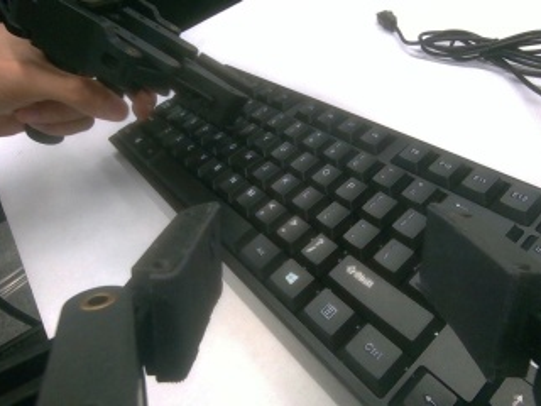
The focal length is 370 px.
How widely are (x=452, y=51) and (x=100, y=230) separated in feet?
0.98

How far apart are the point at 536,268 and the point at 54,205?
314 mm

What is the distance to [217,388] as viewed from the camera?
163mm

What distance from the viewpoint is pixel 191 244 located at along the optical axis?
0.08 meters

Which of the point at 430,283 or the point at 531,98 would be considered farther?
the point at 531,98

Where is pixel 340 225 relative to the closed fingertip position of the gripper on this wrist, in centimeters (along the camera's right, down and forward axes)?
(2.0, 0.5, 6.9)

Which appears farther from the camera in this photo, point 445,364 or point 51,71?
point 51,71

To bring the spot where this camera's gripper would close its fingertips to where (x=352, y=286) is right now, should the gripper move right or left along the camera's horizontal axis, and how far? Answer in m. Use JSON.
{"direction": "right", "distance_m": 0.021}

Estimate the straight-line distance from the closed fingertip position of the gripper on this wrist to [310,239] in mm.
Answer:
73

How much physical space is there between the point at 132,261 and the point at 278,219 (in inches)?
3.92

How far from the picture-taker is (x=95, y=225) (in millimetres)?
264

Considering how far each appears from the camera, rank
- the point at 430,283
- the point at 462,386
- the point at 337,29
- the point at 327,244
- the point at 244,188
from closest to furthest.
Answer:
the point at 430,283, the point at 462,386, the point at 327,244, the point at 244,188, the point at 337,29

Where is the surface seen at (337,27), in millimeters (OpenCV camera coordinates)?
(73, -189, 393)

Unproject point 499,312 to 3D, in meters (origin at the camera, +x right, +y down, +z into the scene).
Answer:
(0.044, 0.021, 0.067)

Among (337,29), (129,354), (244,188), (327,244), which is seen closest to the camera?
(129,354)

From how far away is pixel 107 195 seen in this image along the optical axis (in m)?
0.28

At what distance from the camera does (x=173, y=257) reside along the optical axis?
0.240 ft

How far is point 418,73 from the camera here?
293 millimetres

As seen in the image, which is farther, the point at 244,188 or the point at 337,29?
the point at 337,29

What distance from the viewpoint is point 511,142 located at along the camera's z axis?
21.5 centimetres

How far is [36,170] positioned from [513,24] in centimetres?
44.1

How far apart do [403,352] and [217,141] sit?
0.594 feet

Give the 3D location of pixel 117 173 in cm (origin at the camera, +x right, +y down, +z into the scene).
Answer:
(-12.3, -2.4, 30.3)

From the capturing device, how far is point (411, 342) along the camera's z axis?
134mm

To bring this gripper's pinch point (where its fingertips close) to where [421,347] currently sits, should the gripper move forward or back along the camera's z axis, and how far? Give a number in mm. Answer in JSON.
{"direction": "forward", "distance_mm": 23}

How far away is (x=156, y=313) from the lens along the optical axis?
0.07m

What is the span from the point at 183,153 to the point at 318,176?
0.11 meters
